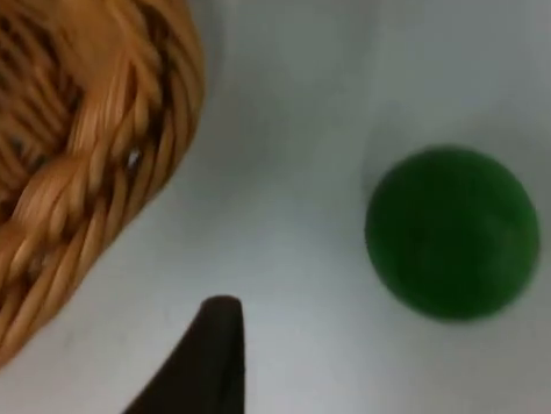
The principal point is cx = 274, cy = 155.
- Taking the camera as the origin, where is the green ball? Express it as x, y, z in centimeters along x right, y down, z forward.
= 4.3, 1.7, 16.9
